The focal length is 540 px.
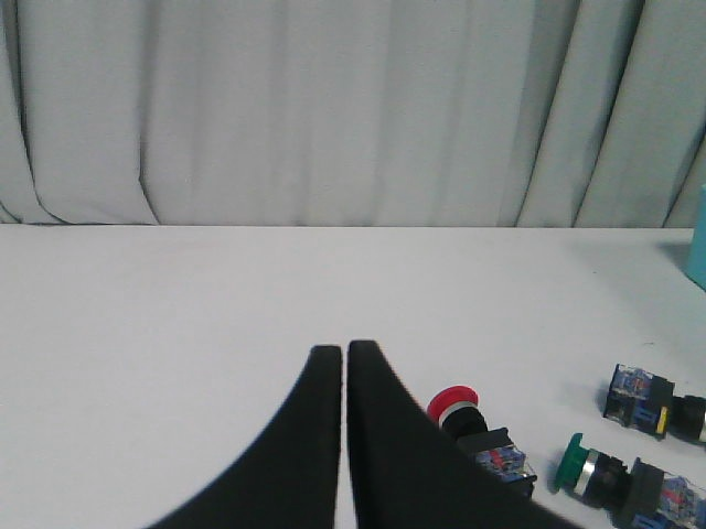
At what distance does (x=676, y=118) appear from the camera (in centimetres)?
64.3

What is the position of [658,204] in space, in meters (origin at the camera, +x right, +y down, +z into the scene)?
(0.396, -0.047, 0.710)

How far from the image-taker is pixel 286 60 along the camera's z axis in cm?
58.1

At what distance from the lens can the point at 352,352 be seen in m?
0.111

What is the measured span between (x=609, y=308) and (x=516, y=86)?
0.856 feet

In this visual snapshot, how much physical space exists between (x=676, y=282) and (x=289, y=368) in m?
0.437

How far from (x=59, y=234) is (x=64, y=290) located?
0.133m

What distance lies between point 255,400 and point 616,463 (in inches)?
9.59

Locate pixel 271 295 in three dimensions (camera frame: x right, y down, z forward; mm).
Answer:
(-81, 55, 537)

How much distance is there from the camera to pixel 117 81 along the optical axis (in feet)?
1.881

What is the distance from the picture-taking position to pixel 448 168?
0.660 meters

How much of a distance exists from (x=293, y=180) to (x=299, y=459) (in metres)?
0.595

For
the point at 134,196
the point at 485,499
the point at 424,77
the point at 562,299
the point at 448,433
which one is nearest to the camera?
the point at 485,499

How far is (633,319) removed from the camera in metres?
0.527

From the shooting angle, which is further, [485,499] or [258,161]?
[258,161]

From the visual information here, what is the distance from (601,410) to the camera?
16.12 inches

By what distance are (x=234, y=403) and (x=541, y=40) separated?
489 millimetres

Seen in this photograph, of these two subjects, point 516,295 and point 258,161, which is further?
point 258,161

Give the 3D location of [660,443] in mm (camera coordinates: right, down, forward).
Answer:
(214, 142, 381)

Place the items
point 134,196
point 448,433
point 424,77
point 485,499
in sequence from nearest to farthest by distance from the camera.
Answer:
1. point 485,499
2. point 448,433
3. point 424,77
4. point 134,196

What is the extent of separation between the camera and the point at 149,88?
23.02 inches

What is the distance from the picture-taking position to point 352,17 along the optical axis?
1.851 feet

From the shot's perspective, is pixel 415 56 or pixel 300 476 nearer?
pixel 300 476
